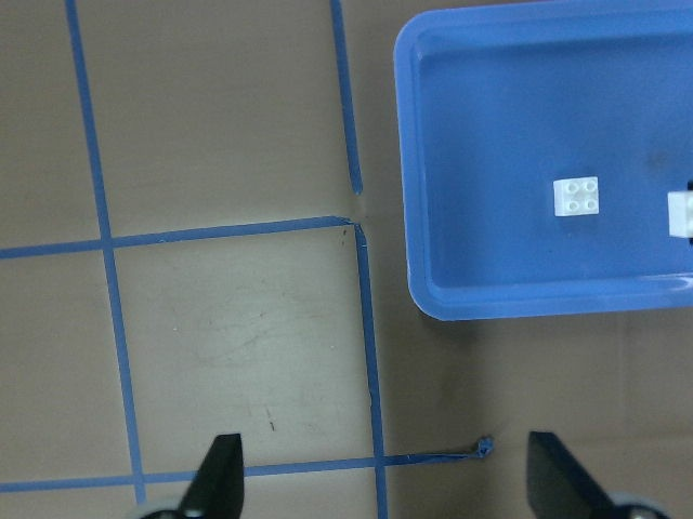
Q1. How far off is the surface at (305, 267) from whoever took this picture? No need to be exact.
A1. 476 mm

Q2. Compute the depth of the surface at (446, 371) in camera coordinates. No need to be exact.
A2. 484 mm

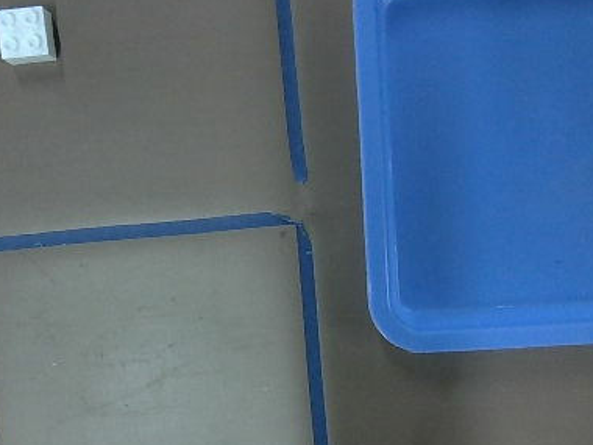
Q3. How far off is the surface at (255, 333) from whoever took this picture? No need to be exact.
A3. 509 mm

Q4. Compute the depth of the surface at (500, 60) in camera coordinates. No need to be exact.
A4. 510 mm

